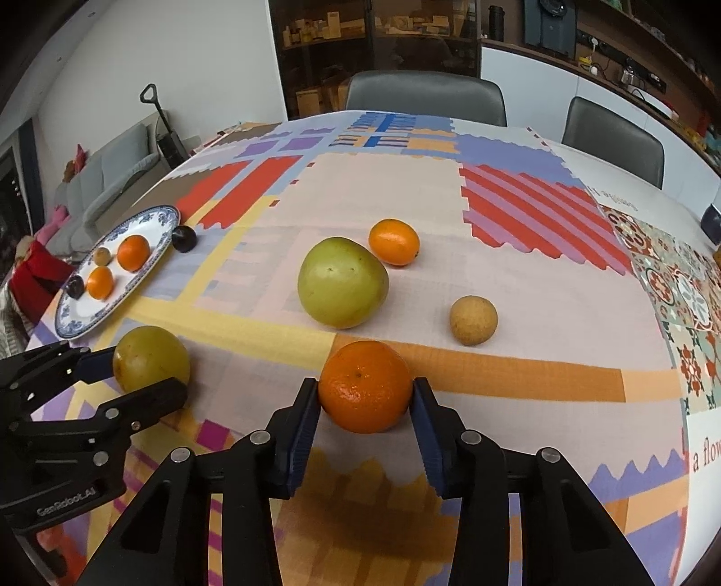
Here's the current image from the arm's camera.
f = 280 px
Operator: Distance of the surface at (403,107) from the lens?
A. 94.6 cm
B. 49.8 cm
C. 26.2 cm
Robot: B.
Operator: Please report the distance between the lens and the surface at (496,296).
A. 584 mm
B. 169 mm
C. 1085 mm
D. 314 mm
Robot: B.
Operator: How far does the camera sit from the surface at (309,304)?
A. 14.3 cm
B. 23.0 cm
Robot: A.
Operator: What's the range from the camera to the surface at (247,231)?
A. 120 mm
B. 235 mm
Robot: B.
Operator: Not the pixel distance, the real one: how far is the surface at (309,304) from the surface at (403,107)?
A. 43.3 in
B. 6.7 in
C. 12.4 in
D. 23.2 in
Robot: D.
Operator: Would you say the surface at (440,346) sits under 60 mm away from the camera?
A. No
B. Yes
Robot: A.
